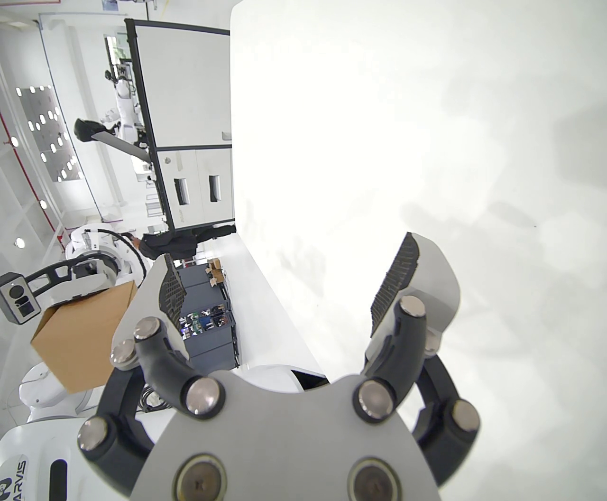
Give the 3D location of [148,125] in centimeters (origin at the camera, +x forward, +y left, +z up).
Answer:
(73.3, 48.3, 38.6)

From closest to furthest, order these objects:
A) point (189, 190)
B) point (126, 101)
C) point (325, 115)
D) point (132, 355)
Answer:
point (132, 355) < point (325, 115) < point (189, 190) < point (126, 101)

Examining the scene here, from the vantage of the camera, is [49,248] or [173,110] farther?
[49,248]

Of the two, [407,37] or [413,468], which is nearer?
[413,468]

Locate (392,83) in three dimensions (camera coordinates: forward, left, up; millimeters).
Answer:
(198, -90, 144)

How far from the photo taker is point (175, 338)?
8.0 cm

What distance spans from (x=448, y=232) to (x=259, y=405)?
0.196 m

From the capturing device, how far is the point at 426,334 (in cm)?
6.9

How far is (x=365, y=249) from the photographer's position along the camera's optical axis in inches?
10.81

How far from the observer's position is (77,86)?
4205 millimetres

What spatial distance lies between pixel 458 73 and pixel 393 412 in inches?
8.41

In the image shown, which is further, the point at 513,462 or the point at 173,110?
the point at 173,110

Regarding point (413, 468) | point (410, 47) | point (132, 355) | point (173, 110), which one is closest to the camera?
point (413, 468)

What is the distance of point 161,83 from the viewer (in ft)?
2.248

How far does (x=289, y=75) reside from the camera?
1.096ft

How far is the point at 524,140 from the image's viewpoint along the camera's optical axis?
12.8 cm

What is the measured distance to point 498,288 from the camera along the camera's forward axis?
6.22 inches

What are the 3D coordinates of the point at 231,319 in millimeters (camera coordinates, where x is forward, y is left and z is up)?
(4437, 1240, -1522)

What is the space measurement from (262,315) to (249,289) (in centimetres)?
52.0

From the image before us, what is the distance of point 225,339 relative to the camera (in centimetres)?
438.0

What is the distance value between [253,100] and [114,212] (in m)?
7.005

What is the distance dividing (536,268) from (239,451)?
0.641 feet

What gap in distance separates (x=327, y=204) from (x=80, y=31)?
22.396 feet
